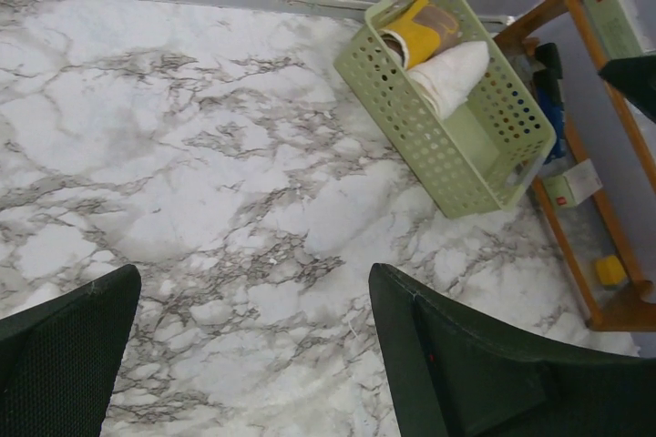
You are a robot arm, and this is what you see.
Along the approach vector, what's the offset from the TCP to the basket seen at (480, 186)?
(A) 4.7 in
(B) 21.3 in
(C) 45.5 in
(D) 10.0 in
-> D
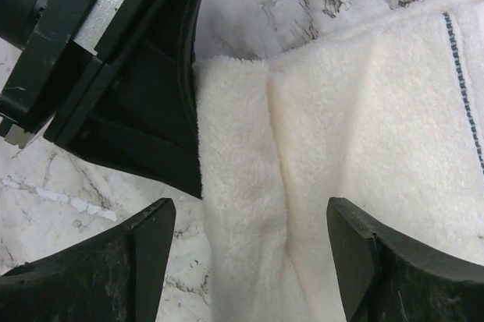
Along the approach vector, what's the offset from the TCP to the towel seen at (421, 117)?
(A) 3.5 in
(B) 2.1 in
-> B
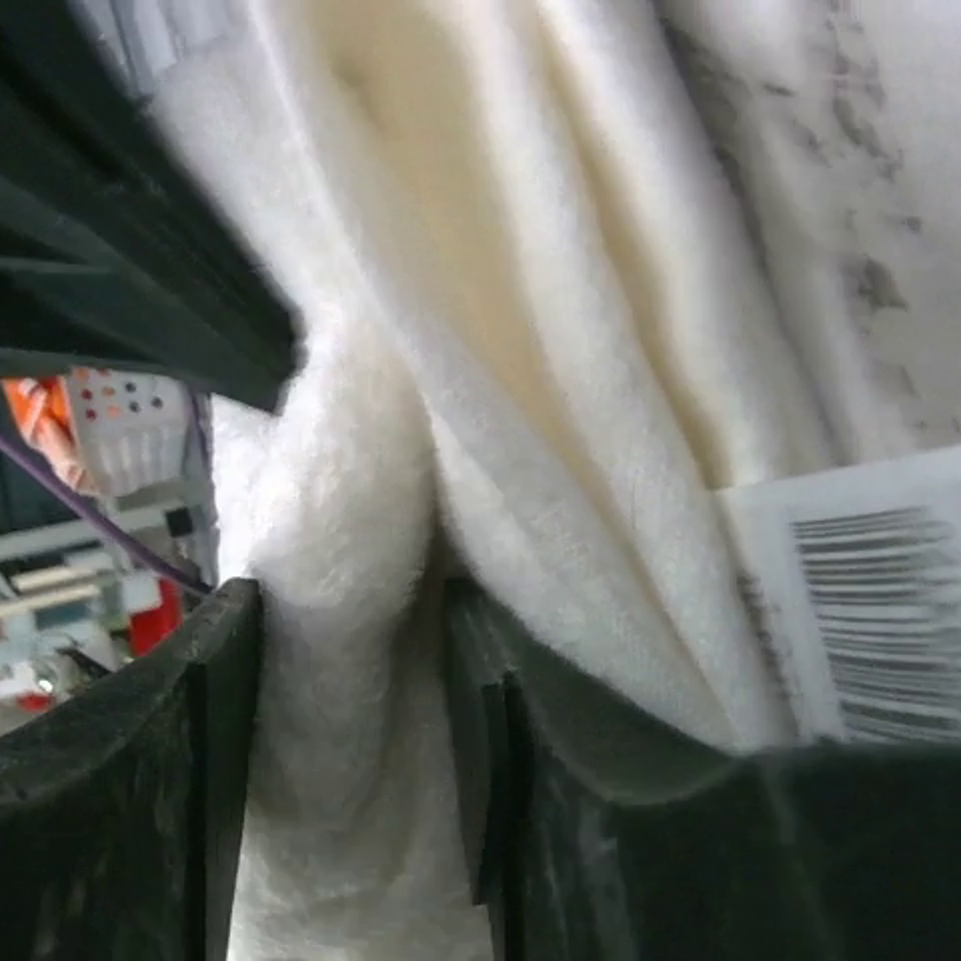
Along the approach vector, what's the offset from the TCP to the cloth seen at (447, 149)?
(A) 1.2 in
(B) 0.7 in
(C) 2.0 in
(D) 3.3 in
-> B
